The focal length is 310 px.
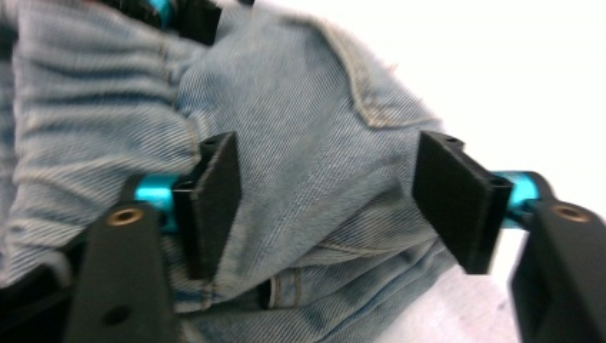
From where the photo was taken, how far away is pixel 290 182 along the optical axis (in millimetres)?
105

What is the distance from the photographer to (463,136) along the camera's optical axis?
0.181 m

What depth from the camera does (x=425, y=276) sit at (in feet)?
0.388

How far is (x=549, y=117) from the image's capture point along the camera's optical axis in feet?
0.627

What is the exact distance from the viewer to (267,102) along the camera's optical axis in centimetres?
12.1

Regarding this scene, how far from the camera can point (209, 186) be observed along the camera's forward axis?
0.080 meters

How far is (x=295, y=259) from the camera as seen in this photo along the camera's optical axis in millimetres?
95

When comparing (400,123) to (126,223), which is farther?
(400,123)

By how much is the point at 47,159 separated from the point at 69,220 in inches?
0.87

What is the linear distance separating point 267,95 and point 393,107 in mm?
49

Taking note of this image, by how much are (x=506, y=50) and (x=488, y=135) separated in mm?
98

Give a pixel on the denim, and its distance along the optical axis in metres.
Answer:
[300, 113], 0.121 metres

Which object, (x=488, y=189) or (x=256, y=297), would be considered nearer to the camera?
(x=488, y=189)

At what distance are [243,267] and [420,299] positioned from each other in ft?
0.238

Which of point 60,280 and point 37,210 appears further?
point 37,210

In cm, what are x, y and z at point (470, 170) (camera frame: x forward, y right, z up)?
(7.9, 4.3, 0.0)

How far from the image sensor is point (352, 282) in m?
0.104

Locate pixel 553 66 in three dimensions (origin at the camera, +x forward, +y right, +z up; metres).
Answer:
(0.223, 0.181, 0.076)
